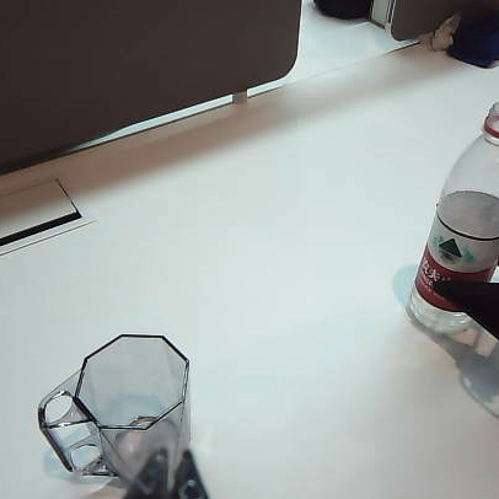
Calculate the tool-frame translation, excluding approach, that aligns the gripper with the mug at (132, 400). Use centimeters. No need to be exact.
7 centimeters to the left, 26 centimeters down.
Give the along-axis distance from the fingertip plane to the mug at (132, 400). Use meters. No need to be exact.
0.28 meters.
